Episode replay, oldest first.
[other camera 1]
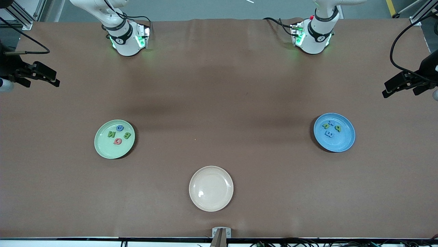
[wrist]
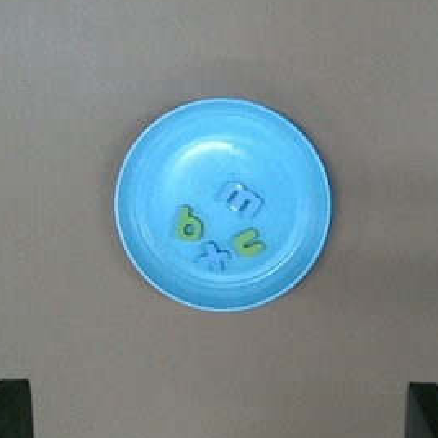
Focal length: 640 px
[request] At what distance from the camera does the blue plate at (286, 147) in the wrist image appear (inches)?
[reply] 23.4
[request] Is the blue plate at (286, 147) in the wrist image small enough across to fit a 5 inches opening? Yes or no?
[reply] no
